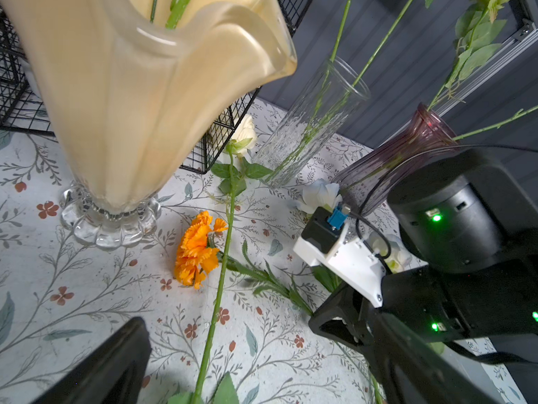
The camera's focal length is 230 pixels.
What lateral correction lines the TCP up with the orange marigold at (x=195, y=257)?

0.064m left

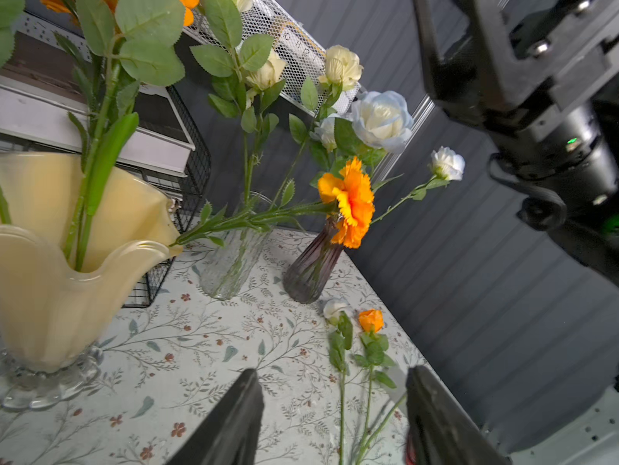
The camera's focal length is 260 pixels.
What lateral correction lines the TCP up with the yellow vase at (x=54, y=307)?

0.219m left

